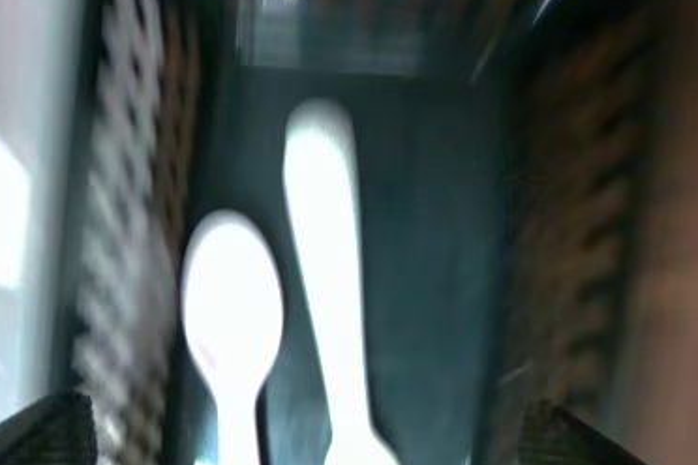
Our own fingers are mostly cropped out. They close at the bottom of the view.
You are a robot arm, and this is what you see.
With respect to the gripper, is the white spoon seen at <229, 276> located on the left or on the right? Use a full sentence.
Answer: For alignment with the white spoon seen at <229, 276>, the direction of travel is left.
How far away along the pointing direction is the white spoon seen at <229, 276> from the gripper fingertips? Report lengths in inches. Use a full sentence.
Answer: The axial distance from the jaws to the white spoon seen at <229, 276> is 5.0 in.
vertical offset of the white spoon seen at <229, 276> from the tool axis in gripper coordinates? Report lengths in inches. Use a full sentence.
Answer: The up/down move of the end effector in its own frame that lines it up with the white spoon seen at <229, 276> is 1.7 in down.
